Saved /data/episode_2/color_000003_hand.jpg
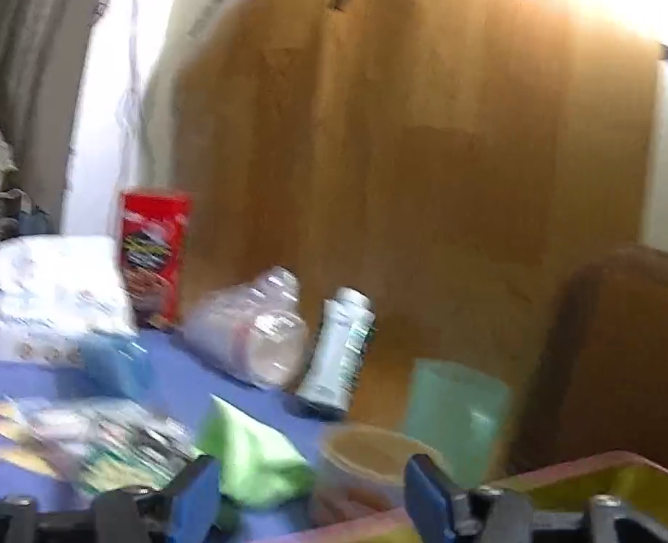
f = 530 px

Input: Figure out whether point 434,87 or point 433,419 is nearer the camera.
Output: point 433,419
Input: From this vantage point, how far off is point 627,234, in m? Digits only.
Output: 0.394
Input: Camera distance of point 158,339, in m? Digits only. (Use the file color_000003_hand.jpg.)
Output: 0.688
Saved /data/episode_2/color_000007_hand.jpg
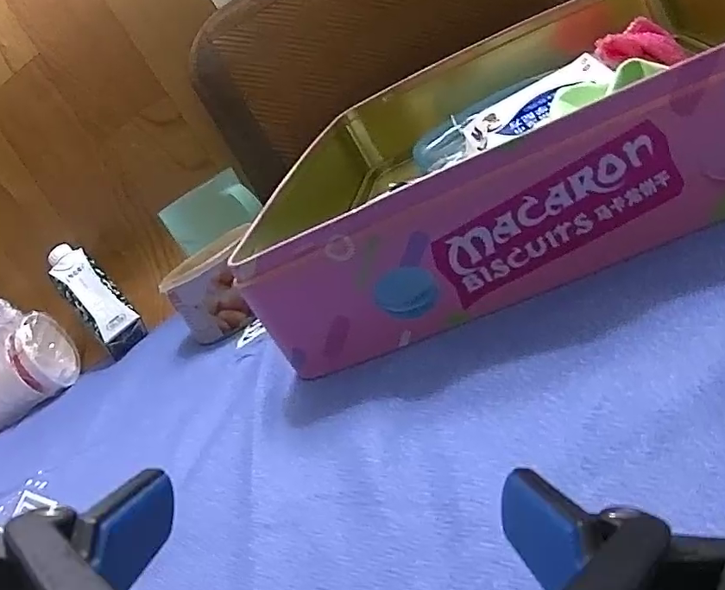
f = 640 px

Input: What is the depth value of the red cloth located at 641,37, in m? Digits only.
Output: 0.353
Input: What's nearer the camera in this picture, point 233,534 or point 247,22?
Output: point 233,534
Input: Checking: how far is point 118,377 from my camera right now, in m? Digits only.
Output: 0.524
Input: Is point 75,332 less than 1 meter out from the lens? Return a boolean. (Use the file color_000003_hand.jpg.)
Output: True
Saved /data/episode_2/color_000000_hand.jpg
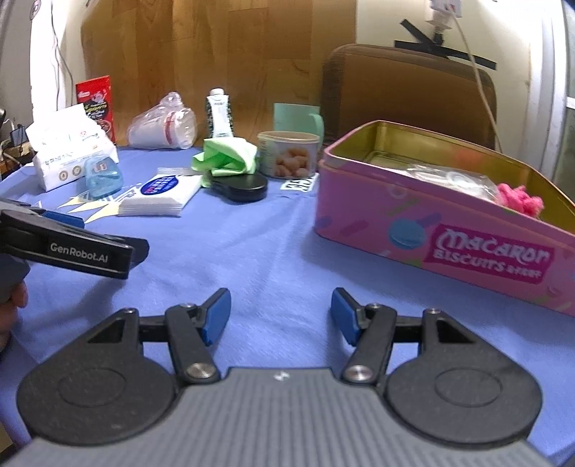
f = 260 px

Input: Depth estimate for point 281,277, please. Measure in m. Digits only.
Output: 0.179
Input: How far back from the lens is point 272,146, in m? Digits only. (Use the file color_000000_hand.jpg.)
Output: 0.330
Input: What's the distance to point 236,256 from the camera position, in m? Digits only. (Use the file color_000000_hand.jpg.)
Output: 0.197
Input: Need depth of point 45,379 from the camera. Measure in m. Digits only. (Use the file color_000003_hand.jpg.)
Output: 0.465
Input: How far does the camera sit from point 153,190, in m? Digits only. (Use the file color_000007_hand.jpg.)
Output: 0.639
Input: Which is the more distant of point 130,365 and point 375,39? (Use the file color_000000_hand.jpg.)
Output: point 375,39
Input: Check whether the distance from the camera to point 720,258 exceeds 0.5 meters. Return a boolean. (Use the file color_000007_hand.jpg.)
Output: False
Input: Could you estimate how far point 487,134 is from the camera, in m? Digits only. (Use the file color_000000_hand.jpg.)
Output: 0.390
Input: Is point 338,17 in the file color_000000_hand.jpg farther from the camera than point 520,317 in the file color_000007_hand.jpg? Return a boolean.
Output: True
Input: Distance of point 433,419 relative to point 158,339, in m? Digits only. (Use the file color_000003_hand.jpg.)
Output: 0.428
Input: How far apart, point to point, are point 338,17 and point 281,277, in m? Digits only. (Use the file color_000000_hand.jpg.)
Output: 0.503
